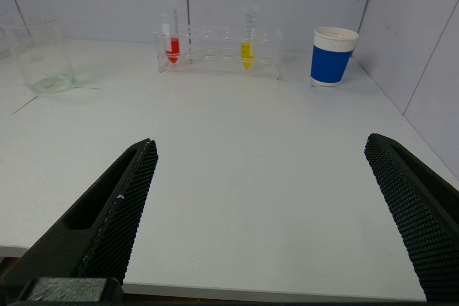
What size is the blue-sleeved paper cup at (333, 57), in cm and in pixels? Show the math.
Real span: about 11.0 cm
Opposite edges: (331, 86), (337, 27)
Apparent span = sqrt((337 - 331)^2 + (86 - 27)^2) = 59 px
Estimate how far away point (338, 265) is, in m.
0.230
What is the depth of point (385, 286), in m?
0.217
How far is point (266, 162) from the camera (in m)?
0.333
